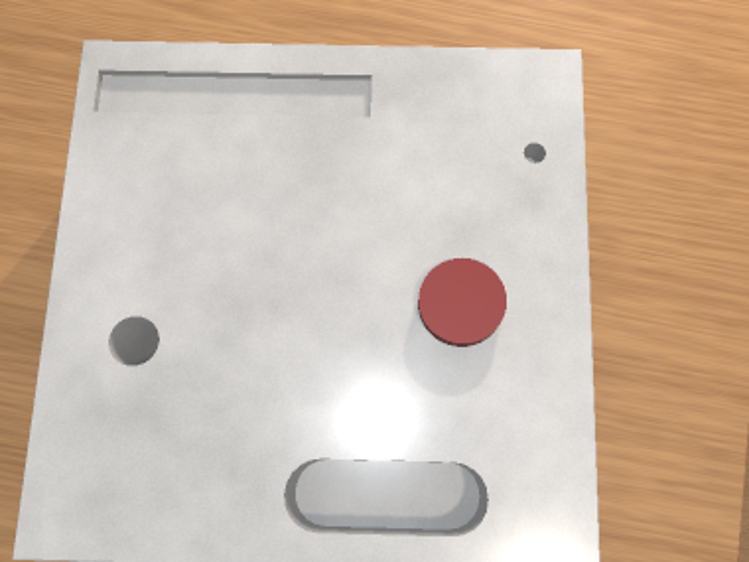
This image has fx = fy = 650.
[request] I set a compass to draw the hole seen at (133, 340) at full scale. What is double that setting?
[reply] ~20 mm
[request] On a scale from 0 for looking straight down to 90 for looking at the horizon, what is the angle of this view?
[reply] ~16°
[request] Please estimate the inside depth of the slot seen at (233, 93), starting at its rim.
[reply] ~4 mm
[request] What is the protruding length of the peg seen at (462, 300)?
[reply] ~7 mm
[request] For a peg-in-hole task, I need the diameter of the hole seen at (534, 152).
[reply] ~9 mm
